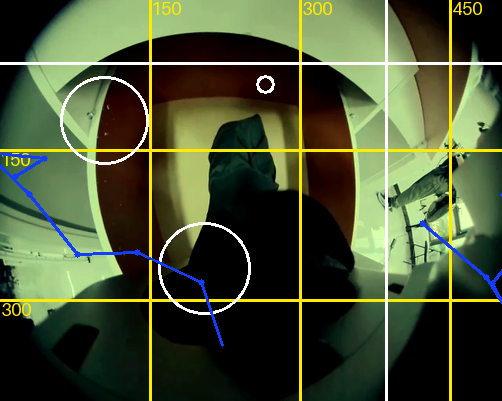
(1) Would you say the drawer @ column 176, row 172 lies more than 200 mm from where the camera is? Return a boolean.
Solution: False
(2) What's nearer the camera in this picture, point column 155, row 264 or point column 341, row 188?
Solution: Point column 155, row 264
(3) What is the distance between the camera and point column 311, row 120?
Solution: Approximately 177 mm
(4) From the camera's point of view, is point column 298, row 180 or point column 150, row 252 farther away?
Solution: Point column 298, row 180
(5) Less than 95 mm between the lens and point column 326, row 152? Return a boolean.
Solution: False
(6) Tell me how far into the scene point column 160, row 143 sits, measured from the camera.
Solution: Approximately 144 mm
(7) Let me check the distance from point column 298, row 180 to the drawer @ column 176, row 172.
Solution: Approximately 210 mm
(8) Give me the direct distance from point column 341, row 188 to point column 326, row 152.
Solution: Approximately 64 mm
